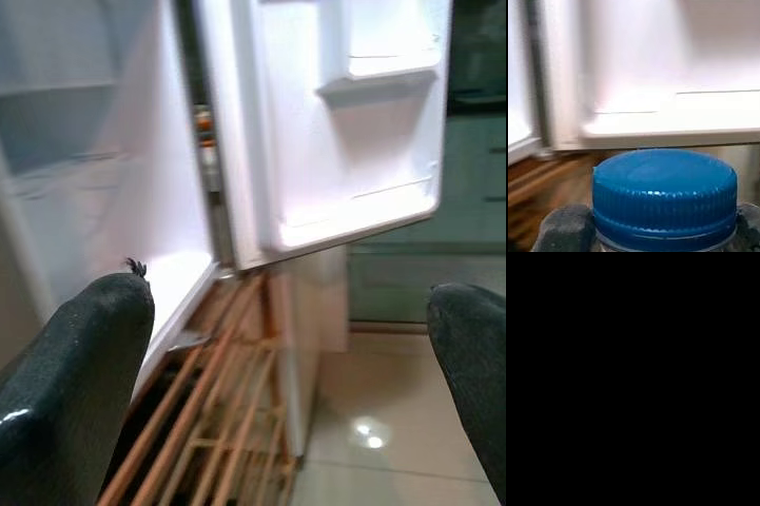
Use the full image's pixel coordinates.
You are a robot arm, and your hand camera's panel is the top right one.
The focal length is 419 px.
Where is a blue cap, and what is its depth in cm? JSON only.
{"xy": [665, 198], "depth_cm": 7.2}
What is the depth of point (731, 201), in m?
0.079
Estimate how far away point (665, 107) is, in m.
0.589
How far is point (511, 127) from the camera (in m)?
0.655
